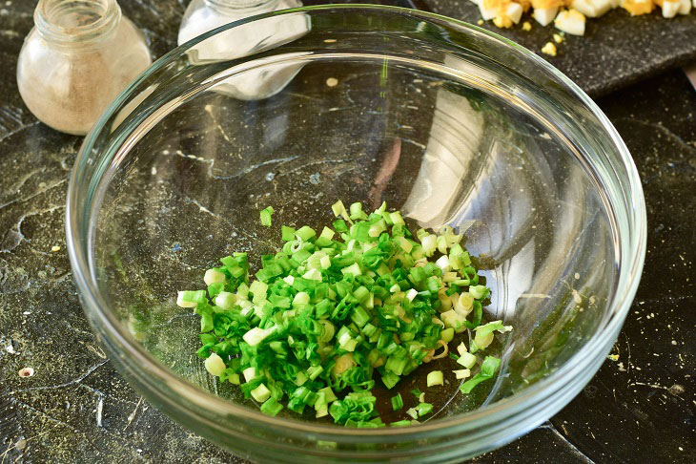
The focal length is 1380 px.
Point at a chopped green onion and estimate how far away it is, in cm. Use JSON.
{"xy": [339, 313], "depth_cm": 51.3}
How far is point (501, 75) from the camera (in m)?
0.565
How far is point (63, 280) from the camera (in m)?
0.575
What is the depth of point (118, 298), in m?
0.524
